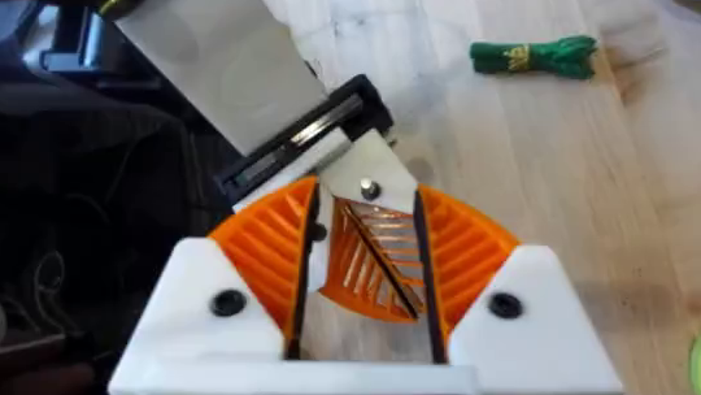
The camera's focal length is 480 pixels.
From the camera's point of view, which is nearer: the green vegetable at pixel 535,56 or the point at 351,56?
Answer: green vegetable at pixel 535,56
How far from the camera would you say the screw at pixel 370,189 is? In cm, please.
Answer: 24.8
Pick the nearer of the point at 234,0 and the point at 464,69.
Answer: point at 234,0
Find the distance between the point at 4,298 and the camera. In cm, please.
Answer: 172.5
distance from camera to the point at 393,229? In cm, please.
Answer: 25.6
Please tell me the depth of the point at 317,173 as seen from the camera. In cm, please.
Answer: 25.4
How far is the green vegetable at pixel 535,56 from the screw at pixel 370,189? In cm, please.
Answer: 23.5
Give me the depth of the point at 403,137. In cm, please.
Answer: 43.7
